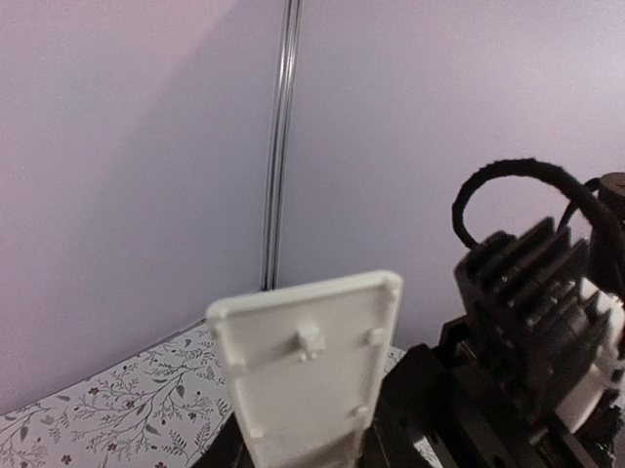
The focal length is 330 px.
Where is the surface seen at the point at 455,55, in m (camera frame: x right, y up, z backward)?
(0.278, 0.336, -0.537)

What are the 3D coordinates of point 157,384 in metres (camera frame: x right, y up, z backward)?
(-0.260, -0.264, -0.486)

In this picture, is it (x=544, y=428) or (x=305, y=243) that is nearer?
(x=544, y=428)

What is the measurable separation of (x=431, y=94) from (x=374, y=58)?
0.144 metres

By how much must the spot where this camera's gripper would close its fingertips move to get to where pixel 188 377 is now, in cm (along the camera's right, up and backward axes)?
(-21.2, -20.6, -42.4)

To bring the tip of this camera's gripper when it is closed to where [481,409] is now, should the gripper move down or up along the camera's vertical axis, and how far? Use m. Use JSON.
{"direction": "down", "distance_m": 0.019}

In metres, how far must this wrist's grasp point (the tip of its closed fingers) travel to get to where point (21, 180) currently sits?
0.477

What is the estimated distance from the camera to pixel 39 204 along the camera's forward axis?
0.365 m

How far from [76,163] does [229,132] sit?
0.328 metres

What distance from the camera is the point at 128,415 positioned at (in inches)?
16.08

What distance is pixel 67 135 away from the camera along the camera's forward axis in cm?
37.8

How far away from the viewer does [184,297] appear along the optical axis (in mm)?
655

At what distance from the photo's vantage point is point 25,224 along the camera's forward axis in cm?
35.1

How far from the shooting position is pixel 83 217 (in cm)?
43.2

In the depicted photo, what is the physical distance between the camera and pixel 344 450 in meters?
0.074

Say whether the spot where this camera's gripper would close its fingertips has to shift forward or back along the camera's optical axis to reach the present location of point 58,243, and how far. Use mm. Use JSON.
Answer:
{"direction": "forward", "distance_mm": 308}

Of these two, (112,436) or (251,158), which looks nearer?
(112,436)

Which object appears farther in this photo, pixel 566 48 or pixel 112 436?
pixel 566 48

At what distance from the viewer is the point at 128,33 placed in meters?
0.403

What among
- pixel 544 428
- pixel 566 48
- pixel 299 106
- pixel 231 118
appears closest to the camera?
pixel 544 428

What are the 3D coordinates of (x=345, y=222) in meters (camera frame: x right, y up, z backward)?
(0.079, 0.017, -0.748)

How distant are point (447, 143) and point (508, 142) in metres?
0.119

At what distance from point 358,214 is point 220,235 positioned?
306 millimetres

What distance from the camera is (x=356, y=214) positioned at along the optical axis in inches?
28.65

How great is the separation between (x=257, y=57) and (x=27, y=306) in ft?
2.132

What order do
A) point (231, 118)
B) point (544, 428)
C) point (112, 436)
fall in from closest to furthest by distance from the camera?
point (544, 428)
point (112, 436)
point (231, 118)

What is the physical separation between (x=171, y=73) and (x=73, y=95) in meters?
0.181
